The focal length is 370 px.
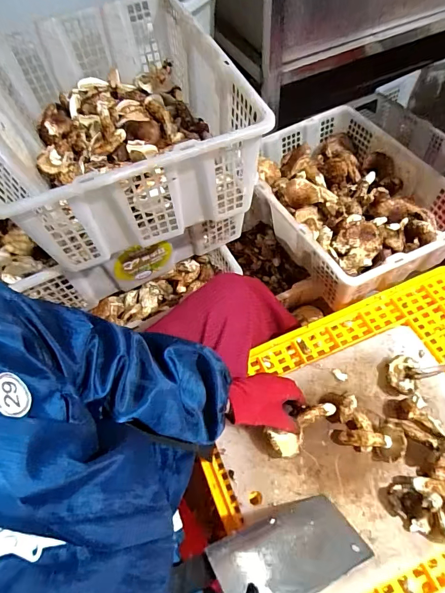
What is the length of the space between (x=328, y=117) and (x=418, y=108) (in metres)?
0.69

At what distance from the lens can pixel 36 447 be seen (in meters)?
0.23

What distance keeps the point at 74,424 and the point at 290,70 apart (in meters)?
1.03

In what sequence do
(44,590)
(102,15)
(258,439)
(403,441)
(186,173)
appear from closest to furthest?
(44,590)
(186,173)
(403,441)
(258,439)
(102,15)

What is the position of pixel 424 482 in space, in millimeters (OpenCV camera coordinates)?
(271, 248, 516)

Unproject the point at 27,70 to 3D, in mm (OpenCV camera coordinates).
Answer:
(-378, -440, 693)

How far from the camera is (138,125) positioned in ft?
2.12

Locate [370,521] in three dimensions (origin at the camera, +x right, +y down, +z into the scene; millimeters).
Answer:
(202, 306, 525)

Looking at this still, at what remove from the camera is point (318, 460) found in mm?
566

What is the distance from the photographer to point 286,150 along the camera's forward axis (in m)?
0.98

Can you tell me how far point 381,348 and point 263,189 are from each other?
1.400 feet

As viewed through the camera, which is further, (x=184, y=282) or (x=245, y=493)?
(x=184, y=282)

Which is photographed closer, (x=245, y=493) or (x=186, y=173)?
(x=186, y=173)

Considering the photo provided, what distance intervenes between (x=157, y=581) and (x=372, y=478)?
1.200 feet

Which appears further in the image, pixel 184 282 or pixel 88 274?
pixel 184 282

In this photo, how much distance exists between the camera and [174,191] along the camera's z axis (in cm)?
48.1

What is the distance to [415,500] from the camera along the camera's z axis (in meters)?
0.49

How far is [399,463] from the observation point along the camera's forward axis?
55.6 cm

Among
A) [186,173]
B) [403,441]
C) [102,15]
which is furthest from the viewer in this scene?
[102,15]

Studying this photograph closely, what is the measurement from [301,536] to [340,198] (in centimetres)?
71.1

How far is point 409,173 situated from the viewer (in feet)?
2.88

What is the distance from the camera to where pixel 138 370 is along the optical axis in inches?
18.12

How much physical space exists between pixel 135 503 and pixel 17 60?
30.91 inches
